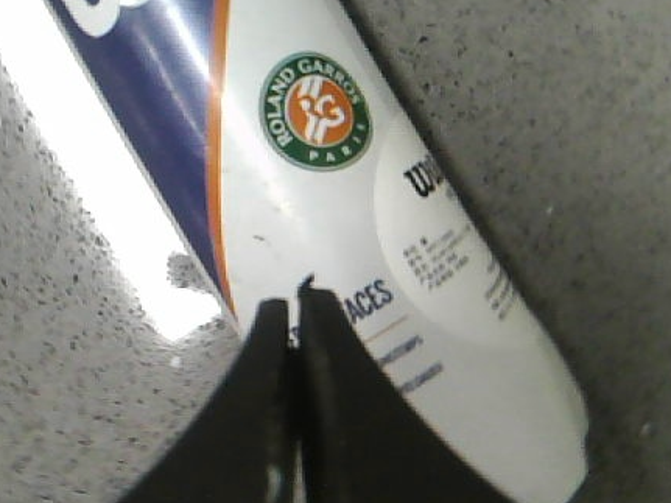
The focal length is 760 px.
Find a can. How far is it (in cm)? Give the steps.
Pixel: (256, 112)
Edge pixels: (181, 234), (397, 104)
Span in pixels = √((397 − 181)² + (234 − 104)²) = 252 px
Physical span ≈ 6.6 cm
Depth = focal length × physical span / span in pixels = 760 × 6.6 / 252 = 19.9 cm
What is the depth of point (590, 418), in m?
0.255
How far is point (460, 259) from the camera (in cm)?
19.2
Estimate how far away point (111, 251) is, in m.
0.255
